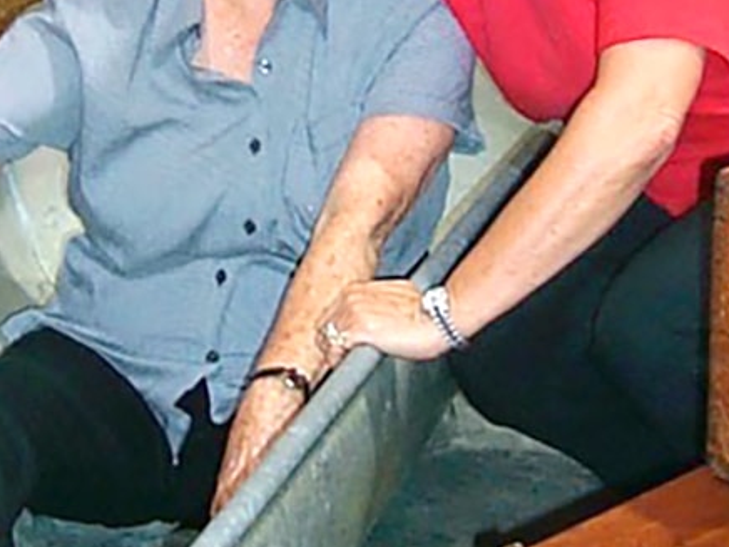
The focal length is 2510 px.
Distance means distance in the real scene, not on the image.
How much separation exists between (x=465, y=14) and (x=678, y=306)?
1.13ft

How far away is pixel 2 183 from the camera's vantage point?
2620 millimetres

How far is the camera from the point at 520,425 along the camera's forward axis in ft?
8.56

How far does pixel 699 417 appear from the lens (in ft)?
7.57

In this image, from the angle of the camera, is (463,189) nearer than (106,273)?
No

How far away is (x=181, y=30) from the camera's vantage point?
2.34 metres

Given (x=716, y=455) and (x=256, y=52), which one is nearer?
(x=716, y=455)

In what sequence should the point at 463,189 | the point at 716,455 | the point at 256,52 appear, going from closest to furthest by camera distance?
the point at 716,455 < the point at 256,52 < the point at 463,189

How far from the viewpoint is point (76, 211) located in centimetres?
248

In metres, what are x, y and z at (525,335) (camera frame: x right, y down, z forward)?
(0.16, 0.06, 2.50)

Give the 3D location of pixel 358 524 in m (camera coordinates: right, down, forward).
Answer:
(-0.01, 0.23, 2.29)

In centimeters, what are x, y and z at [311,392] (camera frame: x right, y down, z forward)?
(-5, 10, 220)

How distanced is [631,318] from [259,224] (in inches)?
14.1

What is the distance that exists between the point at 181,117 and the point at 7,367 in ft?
0.93

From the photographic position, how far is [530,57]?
7.67 feet

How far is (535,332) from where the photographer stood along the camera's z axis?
2.50m

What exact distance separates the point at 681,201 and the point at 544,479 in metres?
0.60

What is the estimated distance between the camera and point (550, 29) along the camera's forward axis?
7.56 ft

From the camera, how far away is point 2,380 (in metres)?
2.26

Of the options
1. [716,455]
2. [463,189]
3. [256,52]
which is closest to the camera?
[716,455]

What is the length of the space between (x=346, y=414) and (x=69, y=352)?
359 millimetres

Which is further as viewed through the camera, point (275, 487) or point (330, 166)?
point (330, 166)

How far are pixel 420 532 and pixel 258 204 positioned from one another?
0.59 meters
